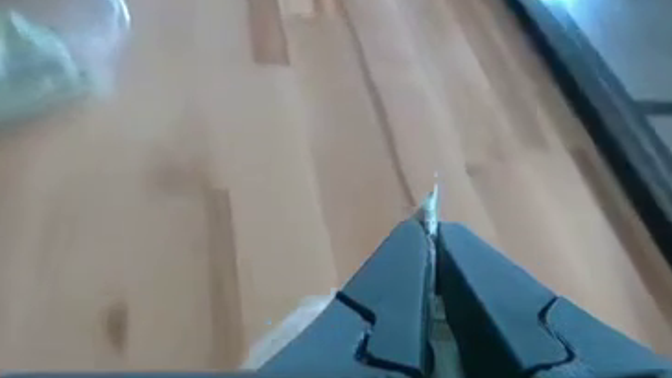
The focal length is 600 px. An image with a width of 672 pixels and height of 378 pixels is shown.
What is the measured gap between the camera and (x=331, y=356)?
62 mm

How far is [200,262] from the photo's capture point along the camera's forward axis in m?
0.269

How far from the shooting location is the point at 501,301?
2.96 inches

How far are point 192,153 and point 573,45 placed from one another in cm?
27.7

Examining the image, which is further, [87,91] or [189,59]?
[189,59]

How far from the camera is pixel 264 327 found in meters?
0.253

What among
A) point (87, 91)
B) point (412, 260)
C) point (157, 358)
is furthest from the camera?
point (87, 91)

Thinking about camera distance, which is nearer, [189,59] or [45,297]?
[45,297]

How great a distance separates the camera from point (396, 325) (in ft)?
0.225

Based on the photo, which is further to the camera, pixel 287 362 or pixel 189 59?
pixel 189 59

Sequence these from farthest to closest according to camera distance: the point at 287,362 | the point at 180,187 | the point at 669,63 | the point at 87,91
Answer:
the point at 669,63
the point at 87,91
the point at 180,187
the point at 287,362

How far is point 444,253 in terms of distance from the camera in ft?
0.302

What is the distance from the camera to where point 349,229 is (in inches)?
11.55

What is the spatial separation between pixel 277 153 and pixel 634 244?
200mm

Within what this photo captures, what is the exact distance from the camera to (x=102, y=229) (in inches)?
10.68

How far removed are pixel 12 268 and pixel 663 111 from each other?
6.792 ft

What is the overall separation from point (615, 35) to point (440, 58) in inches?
82.60

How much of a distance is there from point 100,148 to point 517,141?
0.233 meters

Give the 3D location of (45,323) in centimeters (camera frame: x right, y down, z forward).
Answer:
(-11.0, 5.1, 24.1)

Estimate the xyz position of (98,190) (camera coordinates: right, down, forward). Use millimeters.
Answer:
(-108, 0, 284)

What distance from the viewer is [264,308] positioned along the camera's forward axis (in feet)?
0.850

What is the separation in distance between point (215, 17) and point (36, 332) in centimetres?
22.4

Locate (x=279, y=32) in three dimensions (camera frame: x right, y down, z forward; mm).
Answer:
(-36, -102, 388)
